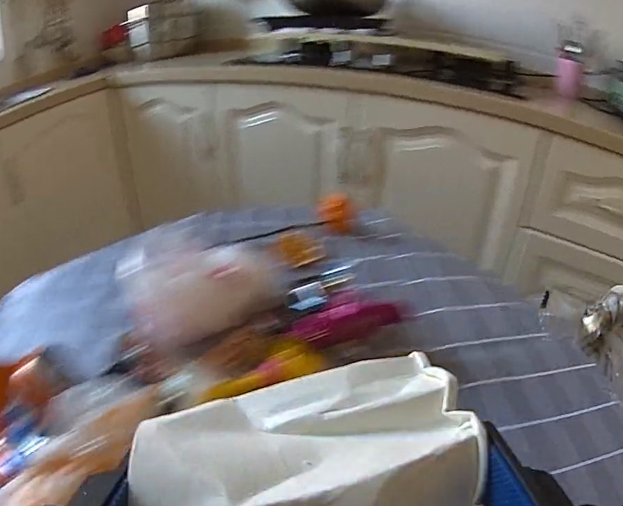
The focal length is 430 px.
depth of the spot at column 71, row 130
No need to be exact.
about 110 cm
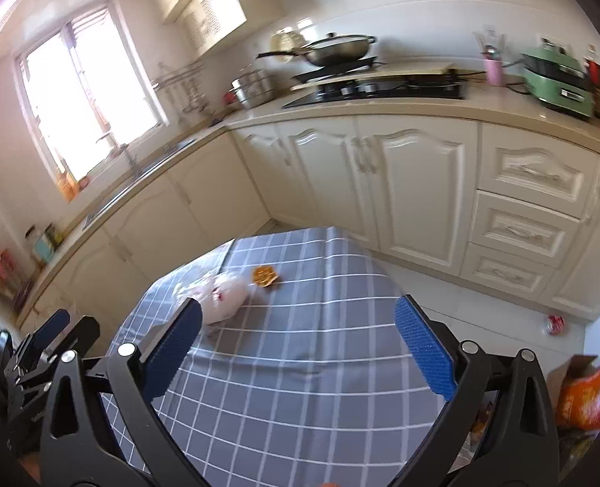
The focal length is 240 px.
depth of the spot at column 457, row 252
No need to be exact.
about 79 cm
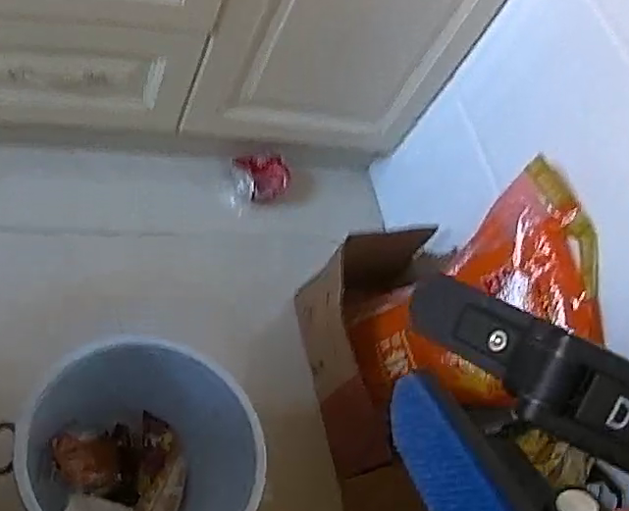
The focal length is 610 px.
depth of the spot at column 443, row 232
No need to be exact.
about 100 cm
